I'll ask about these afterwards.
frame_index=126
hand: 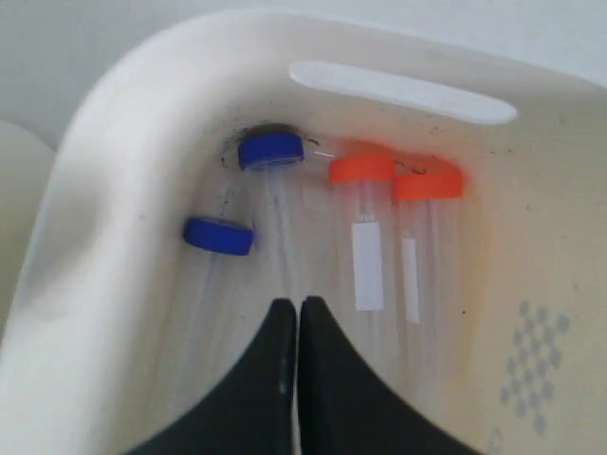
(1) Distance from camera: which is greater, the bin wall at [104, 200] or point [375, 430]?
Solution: bin wall at [104, 200]
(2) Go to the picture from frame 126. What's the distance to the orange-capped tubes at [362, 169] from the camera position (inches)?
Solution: 9.5
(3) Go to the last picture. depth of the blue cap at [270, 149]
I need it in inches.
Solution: 9.0
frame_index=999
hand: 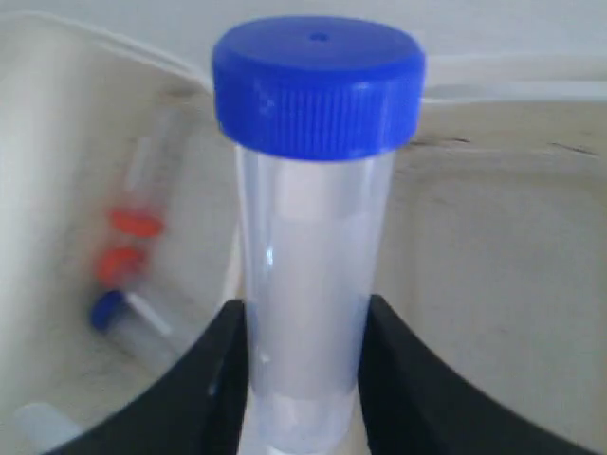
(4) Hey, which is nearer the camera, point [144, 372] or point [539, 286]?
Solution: point [539, 286]
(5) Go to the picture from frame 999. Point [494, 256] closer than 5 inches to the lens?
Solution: No.
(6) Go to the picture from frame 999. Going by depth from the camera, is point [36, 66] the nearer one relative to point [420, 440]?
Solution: No.
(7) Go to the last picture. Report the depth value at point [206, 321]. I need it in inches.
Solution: 14.3
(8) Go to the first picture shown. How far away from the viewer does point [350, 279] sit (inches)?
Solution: 10.2
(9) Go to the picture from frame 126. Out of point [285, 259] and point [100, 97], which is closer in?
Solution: point [100, 97]
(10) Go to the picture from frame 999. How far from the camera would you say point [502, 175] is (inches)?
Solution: 11.1
